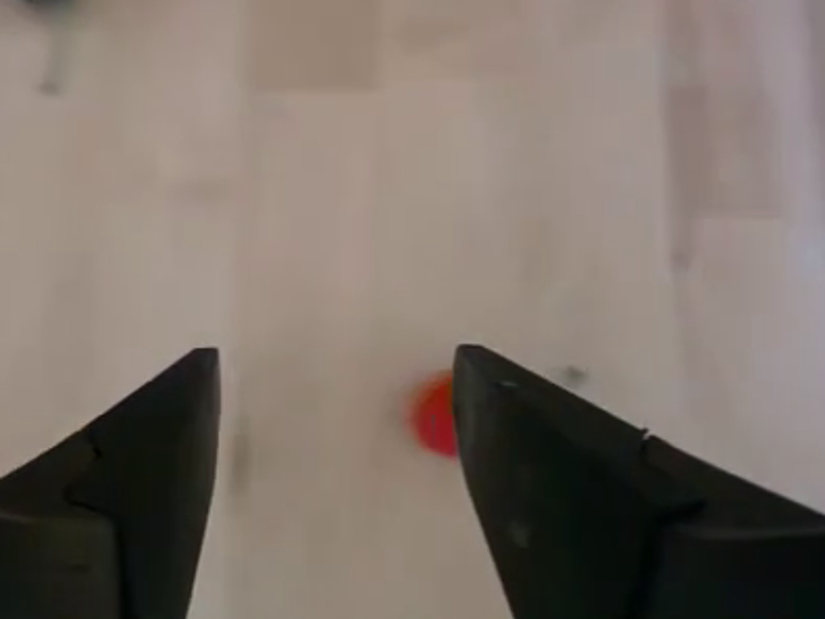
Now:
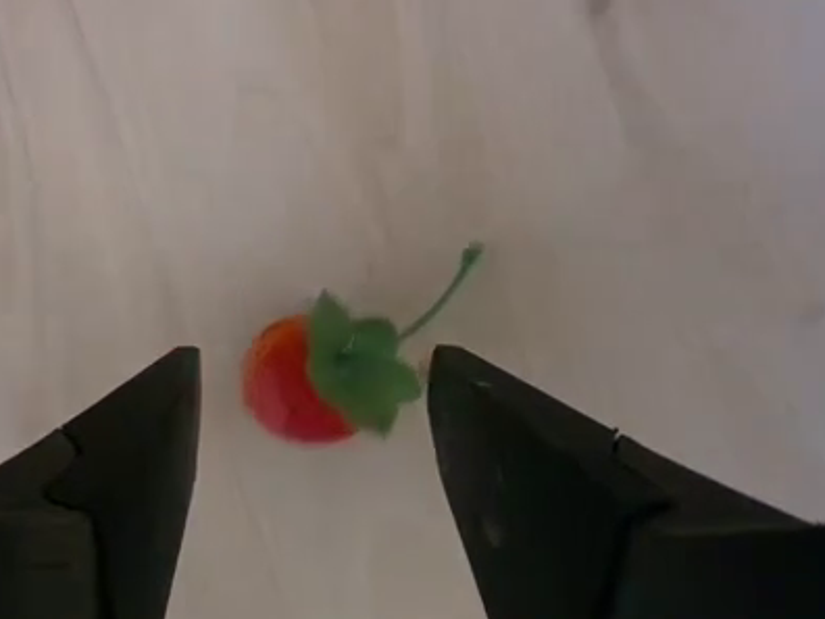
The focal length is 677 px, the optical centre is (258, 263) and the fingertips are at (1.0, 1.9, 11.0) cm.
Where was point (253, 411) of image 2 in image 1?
[414, 429]
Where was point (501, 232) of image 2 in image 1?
[598, 363]
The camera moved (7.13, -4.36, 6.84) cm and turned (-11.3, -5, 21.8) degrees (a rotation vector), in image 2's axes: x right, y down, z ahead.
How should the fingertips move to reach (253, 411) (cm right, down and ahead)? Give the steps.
Match in image 1: (414, 429)
Lens distortion: small
Corrected for the turn = (414, 429) rotated by (11.3, 5, -21.8) degrees = (499, 217)
Parallax in x = 499 - 253 = 246 px
Pixels from centre = 499 - 258 = 241 px
Depth = (focal length * move right - pixels from centre * move ahead) / parallax = (677 * 7.13 - 241 * 6.84) / 246 = (4827.01 - 1648.44) / 246 = 3178.57 / 246 = 12.9 cm
Right of the camera = (x - centre x) * depth / focal length = (253 - 258) * 12.9 / 677 = -0.1 cm
Down from the camera = (y - centre y) * depth / focal length = (411 - 263) * 12.9 / 677 = 2.8 cm
From the fingertips = (right, down, depth) - fingertips = (-0.1, 2.8, 12.9) - (1.0, 1.9, 11.0) = (-1.1, 0.9, 1.9) cm
Would closing now pinch that exact spot? no
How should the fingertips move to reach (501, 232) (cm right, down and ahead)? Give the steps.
Match in image 1: (598, 363)
Lens distortion: small
Corrected for the turn = (598, 363) rotated by (11.3, 5, -21.8) degrees = (666, 81)
Parallax in x = 666 - 501 = 165 px
Pixels from centre = 666 - 258 = 408 px
Depth = (focal length * move right - pixels from centre * move ahead) / parallax = (677 * 7.13 - 408 * 6.84) / 165 = (4827.01 - 2790.72) / 165 = 2036.29 / 165 = 12.3 cm
Right of the camera = (x - centre x) * depth / focal length = (501 - 258) * 12.3 / 677 = 4.4 cm
Down from the camera = (y - centre y) * depth / focal length = (232 - 263) * 12.3 / 677 = -0.6 cm
From the fingertips = (right, down, depth) - fingertips = (4.4, -0.6, 12.3) - (1.0, 1.9, 11.0) = (3.4, -2.5, 1.3) cm
Would closing now pinch that exact spot? no
